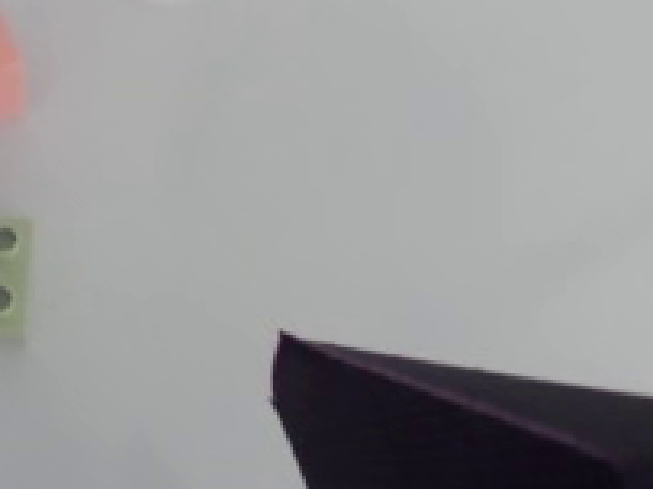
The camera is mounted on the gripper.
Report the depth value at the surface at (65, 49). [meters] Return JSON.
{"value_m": 0.219}
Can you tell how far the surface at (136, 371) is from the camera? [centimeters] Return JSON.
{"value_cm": 19.8}
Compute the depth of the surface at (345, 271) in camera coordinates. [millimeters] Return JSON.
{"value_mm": 230}
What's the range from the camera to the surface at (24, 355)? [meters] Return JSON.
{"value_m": 0.188}
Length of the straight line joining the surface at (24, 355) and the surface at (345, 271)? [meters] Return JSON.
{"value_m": 0.100}
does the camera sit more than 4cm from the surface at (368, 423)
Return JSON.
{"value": true}
